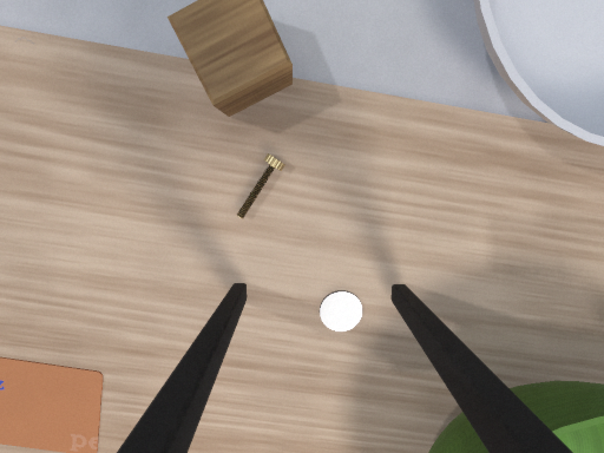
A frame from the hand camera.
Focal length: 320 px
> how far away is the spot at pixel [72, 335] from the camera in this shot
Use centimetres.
16.8 centimetres
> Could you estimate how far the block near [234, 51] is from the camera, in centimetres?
11.4 centimetres
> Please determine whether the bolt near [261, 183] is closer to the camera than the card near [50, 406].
yep
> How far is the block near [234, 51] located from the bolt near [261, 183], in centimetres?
5.5 centimetres
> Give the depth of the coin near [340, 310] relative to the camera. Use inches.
6.6 inches
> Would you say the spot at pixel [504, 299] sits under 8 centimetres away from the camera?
nope
